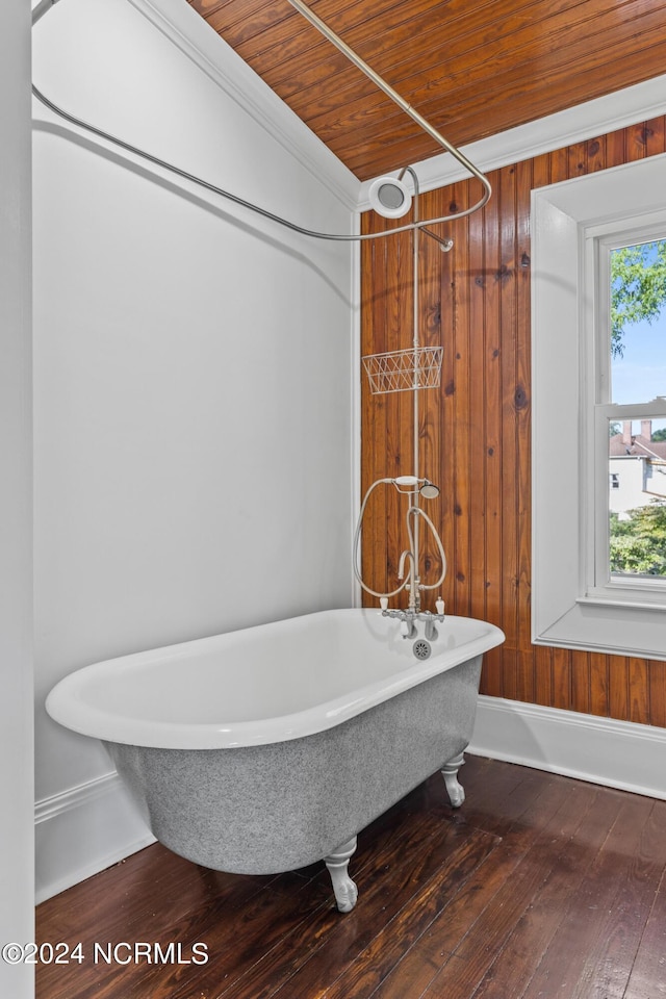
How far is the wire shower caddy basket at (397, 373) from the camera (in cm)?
298.4
